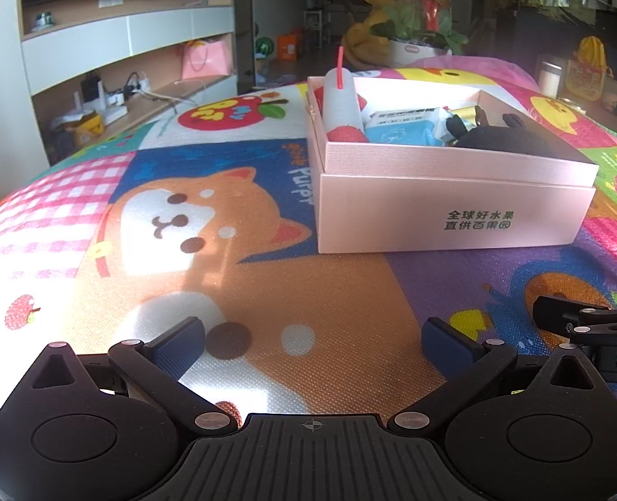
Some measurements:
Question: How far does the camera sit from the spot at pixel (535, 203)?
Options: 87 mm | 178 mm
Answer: 178 mm

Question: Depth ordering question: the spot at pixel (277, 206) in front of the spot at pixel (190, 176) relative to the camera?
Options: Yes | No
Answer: Yes

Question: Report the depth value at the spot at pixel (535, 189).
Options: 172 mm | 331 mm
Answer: 172 mm

